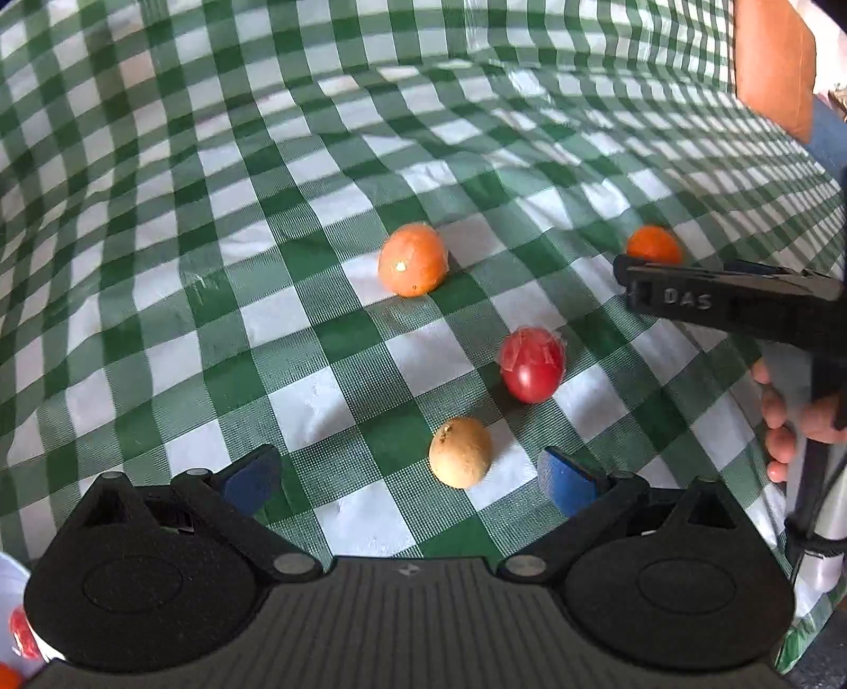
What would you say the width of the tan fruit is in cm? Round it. Approx. 3 cm
